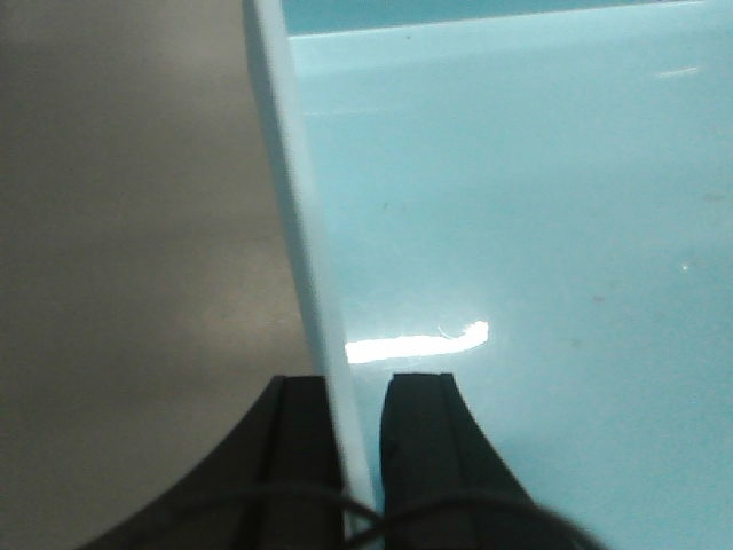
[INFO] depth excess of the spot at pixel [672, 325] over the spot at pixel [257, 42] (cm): 6.2
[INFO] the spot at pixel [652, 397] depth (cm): 18.7
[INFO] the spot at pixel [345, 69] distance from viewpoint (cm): 20.3
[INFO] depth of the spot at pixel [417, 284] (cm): 18.6
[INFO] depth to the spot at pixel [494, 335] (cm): 18.3
